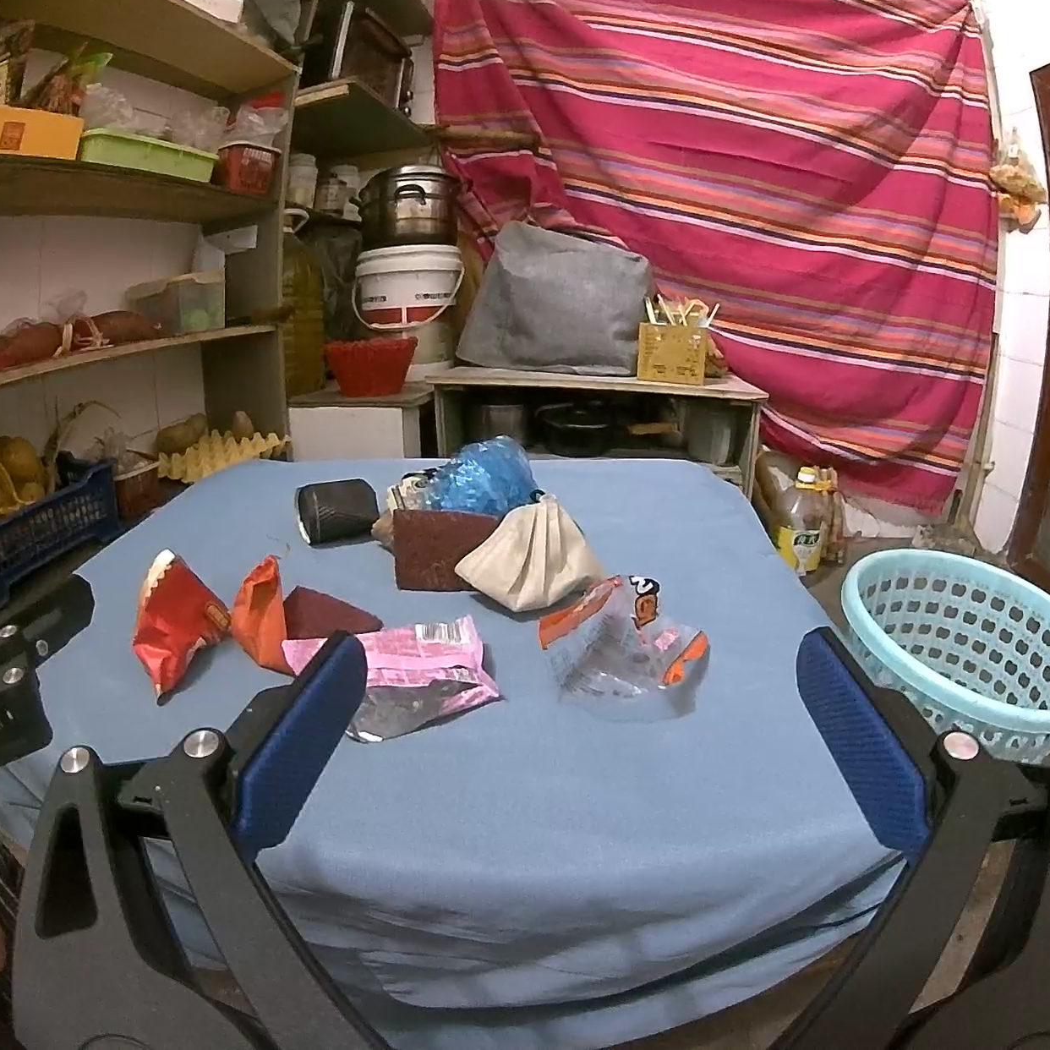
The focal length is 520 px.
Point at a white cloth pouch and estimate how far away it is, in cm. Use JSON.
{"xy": [536, 555], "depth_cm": 37.2}
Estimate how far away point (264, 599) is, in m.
0.301
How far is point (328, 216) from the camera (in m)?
1.225
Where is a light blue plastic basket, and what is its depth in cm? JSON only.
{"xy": [973, 643], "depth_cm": 39.0}
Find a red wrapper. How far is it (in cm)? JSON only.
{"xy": [184, 616], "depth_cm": 27.1}
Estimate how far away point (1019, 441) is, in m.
1.359
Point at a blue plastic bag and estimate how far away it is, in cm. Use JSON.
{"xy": [489, 479], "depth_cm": 40.8}
